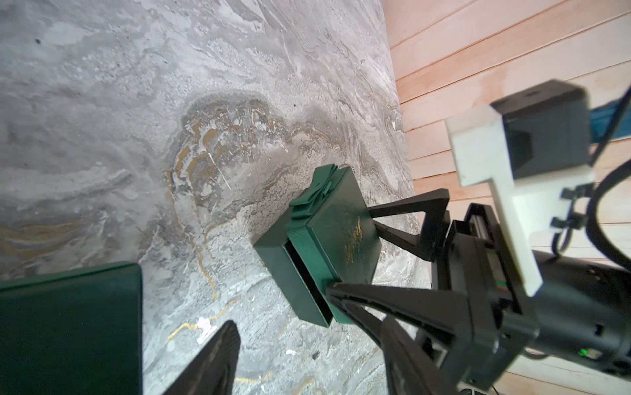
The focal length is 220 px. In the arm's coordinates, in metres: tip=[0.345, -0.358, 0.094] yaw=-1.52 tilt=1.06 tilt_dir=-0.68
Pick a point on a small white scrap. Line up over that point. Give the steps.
Small white scrap: pixel (204, 325)
Spot straight below the gripper: (219, 305)
Error right in the picture ≈ -0.008 m
Error up in the picture ≈ -0.010 m
Picture right, in the arm's axes = (cos(yaw), sin(yaw)) = (cos(-1.52), sin(-1.52)) = (0.051, -0.999)
Picture up, in the arm's axes = (-sin(yaw), cos(yaw)) = (0.999, 0.051)
Move = error right * picture right + error up * picture up = -0.008 * (0.051, -0.999) + (-0.010) * (0.999, 0.051) = (-0.010, 0.007) m
Target = tip + move = (0.345, -0.358) + (-0.010, 0.007) = (0.335, -0.351) m
Distance to move = sqrt((-0.010)^2 + 0.007^2) = 0.012 m
Lined up before moving (within 0.02 m)? 0.012 < 0.02, so yes
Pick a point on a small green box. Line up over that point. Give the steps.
Small green box: pixel (320, 246)
Spot straight below the gripper: (219, 305)
Error right in the picture ≈ 0.027 m
Error up in the picture ≈ 0.034 m
Picture right, in the arm's axes = (cos(yaw), sin(yaw)) = (cos(-1.52), sin(-1.52)) = (0.051, -0.999)
Picture up, in the arm's axes = (-sin(yaw), cos(yaw)) = (0.999, 0.051)
Move = error right * picture right + error up * picture up = 0.027 * (0.051, -0.999) + 0.034 * (0.999, 0.051) = (0.035, -0.025) m
Target = tip + move = (0.345, -0.358) + (0.035, -0.025) = (0.380, -0.383) m
Distance to move = sqrt(0.035^2 + (-0.025)^2) = 0.043 m
Lined up before moving (within 0.02 m)? 0.043 >= 0.02, so no
